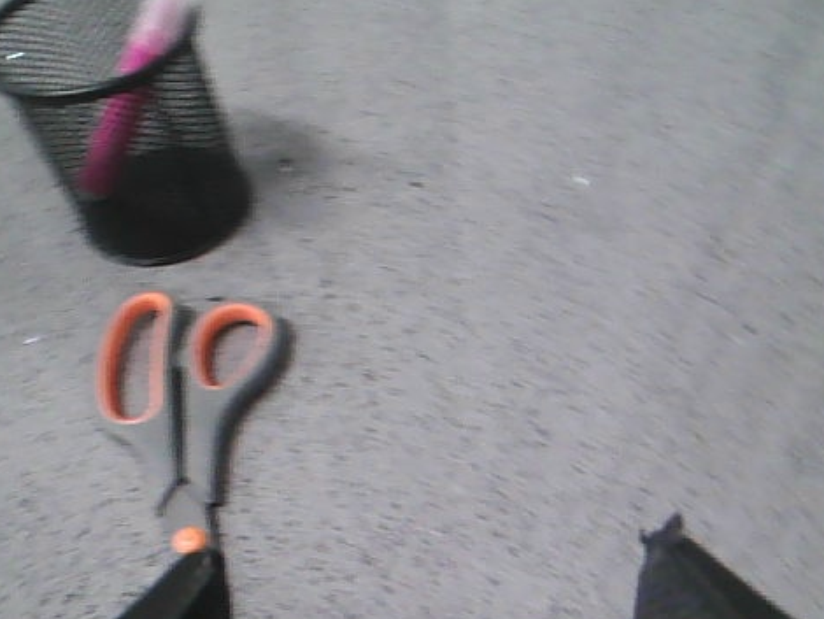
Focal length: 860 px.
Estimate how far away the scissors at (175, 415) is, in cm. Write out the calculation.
Physical size ≈ 5.9 cm
Opposite edges: (96, 388), (231, 434)
Apparent size = sqrt((231 - 96)^2 + (434 - 388)^2) = 143 px
Distance from the camera = focal length * physical size / apparent size = 860 * 5.9 / 143 = 35.5 cm
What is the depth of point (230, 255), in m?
0.40
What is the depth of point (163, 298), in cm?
36.4
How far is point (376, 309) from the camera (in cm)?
37.4
